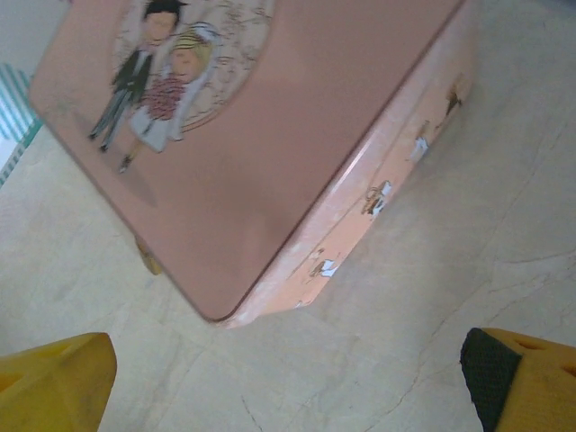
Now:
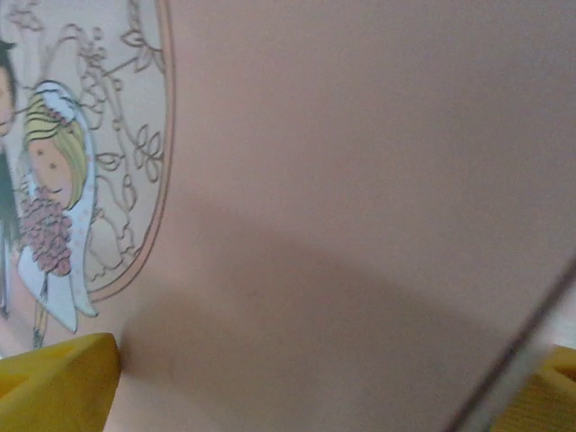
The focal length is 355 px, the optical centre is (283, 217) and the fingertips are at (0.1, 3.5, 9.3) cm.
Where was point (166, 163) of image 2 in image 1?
[257, 61]
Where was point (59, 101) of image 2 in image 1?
[204, 31]
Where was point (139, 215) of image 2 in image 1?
[231, 85]
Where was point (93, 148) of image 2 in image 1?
[216, 54]
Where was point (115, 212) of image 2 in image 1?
[217, 84]
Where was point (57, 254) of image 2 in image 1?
[166, 108]
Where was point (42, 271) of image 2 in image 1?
[150, 119]
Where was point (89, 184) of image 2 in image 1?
[207, 71]
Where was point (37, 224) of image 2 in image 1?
[158, 92]
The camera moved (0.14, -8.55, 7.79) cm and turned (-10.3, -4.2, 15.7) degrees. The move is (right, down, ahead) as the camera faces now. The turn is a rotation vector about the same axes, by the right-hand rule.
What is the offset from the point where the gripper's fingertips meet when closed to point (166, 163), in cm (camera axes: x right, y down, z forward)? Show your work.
In image 1: (257, 61)
Lens distortion: small
Corrected for the turn = (257, 61) rotated by (10.3, 4.2, -15.7) degrees = (227, -9)
Shift in y = -9 - 163 = -172 px
Pixels from centre = -9 - 217 = -226 px
Depth = (focal length * move down - pixels from centre * move ahead) / shift = (355 * (-8.55) - (-226) * 7.79) / (-172) = (-3035.25 - (-1760.54)) / (-172) = -1274.71 / (-172) = 7.4 cm
Right of the camera = (x - centre x) * depth / focal length = (166 - 283) * 7.4 / 355 = -2.4 cm
Down from the camera = (y - centre y) * depth / focal length = (163 - 217) * 7.4 / 355 = -1.1 cm
From the fingertips = (right, down, depth) - fingertips = (-2.4, -1.1, 7.4) - (0.1, 3.5, 9.3) = (-2.5, -4.6, -1.9) cm
Would the fingertips close on that exact spot? no
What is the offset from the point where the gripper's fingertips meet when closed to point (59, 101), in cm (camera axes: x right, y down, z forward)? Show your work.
In image 1: (204, 31)
Lens distortion: small
Corrected for the turn = (204, 31) rotated by (10.3, 4.2, -15.7) degrees = (163, -25)
Shift in y = -25 - 101 = -126 px
Pixels from centre = -25 - 217 = -242 px
Depth = (focal length * move down - pixels from centre * move ahead) / shift = (355 * (-8.55) - (-242) * 7.79) / (-126) = (-3035.25 - (-1885.18)) / (-126) = -1150.07 / (-126) = 9.1 cm
Right of the camera = (x - centre x) * depth / focal length = (59 - 283) * 9.1 / 355 = -5.7 cm
Down from the camera = (y - centre y) * depth / focal length = (101 - 217) * 9.1 / 355 = -3.0 cm
From the fingertips = (right, down, depth) - fingertips = (-5.7, -3.0, 9.1) - (0.1, 3.5, 9.3) = (-5.8, -6.5, -0.2) cm
Would the fingertips close on that exact spot? no
